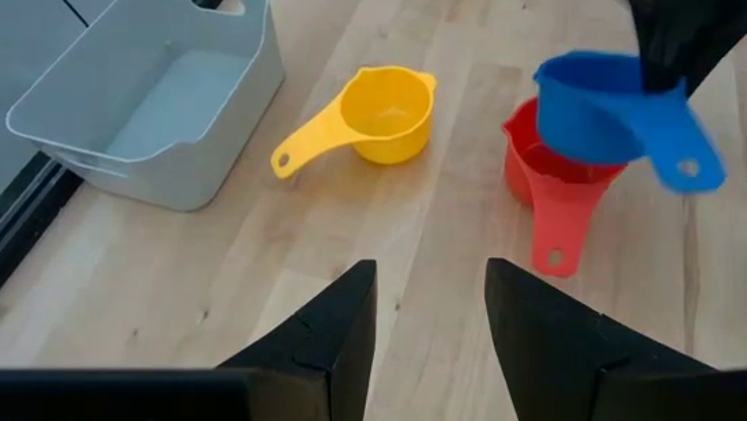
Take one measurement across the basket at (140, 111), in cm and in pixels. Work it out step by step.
Physical size ≈ 15.4 cm
Edges: (87, 28), (249, 134)
Apparent size = √((249 - 87)² + (134 - 28)²) = 194 px
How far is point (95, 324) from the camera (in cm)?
31.9
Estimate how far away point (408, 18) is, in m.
0.471
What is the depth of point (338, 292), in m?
0.085
